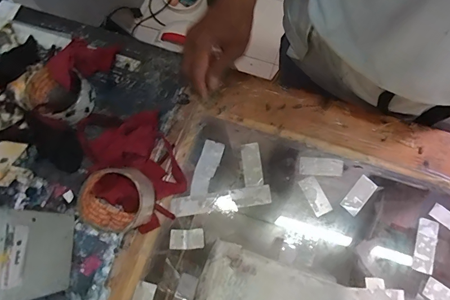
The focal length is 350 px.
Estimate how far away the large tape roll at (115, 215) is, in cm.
47.3
